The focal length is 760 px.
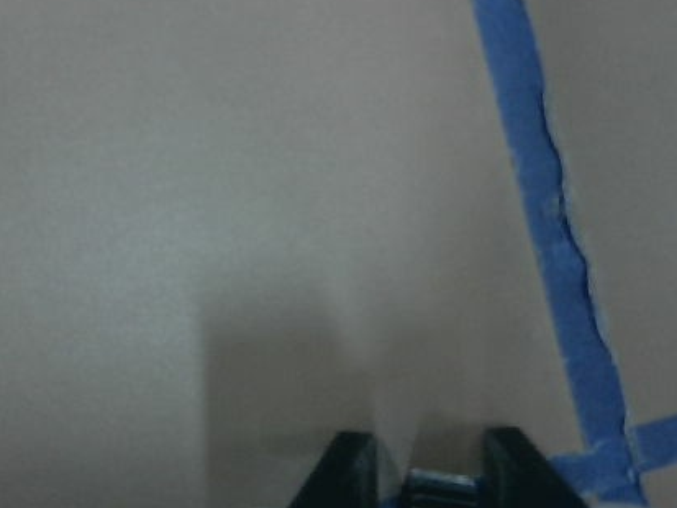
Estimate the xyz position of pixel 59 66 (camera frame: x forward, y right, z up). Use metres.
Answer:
(0.141, -0.052, 0.035)

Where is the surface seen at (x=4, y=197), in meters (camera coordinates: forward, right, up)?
(0.146, -0.063, 0.011)

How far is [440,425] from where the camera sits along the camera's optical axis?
0.153 m

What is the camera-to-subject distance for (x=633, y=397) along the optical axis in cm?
15.2

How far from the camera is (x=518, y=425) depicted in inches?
6.03

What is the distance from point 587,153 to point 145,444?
4.07 inches

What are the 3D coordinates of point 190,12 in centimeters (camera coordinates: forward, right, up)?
(13.9, -2.7, 4.5)

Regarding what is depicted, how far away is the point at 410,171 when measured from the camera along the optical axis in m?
0.144

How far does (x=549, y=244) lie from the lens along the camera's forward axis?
5.77 inches

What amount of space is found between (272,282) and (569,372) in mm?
61

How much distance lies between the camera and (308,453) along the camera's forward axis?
0.507 ft

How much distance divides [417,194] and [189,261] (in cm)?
4.6

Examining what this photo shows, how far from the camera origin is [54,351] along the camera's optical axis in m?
0.151

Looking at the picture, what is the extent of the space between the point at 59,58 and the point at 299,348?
0.071 meters

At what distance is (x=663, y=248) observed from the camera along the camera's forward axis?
0.481 feet

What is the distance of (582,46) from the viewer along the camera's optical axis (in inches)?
5.50

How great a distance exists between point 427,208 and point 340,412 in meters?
0.044

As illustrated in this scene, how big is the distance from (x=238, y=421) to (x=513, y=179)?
7.2 centimetres
